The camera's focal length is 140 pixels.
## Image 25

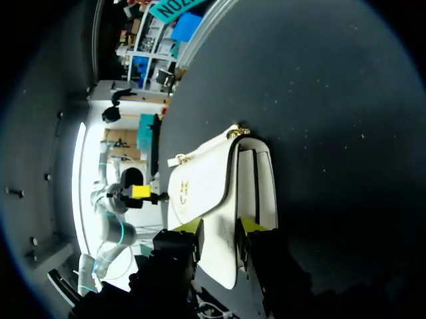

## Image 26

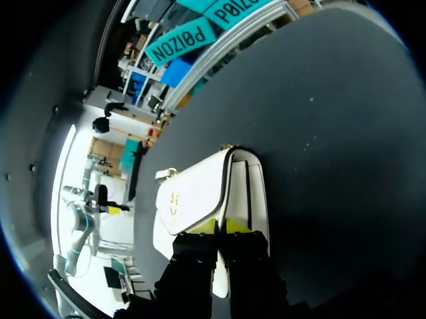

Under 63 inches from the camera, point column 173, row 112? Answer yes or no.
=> yes
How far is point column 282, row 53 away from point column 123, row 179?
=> 108.0 inches
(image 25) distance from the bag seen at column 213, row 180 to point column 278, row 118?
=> 3.4 inches
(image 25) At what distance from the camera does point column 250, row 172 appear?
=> 4.9 inches
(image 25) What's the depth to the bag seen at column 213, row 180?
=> 5.1 inches
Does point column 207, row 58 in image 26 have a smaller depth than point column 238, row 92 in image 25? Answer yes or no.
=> no
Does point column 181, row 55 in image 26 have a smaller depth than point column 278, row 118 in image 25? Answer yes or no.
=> no
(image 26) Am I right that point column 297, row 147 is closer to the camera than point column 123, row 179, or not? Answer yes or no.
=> yes
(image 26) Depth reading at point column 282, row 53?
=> 6.3 inches
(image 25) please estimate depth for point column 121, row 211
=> 13.0 inches
